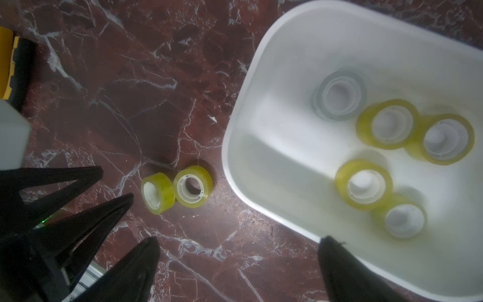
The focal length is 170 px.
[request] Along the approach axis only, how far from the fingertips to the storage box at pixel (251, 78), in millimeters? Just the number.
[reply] 86
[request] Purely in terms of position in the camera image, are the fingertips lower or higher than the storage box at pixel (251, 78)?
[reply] lower
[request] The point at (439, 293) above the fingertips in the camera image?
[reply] no
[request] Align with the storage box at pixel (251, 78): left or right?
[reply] right
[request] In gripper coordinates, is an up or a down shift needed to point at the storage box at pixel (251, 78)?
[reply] up
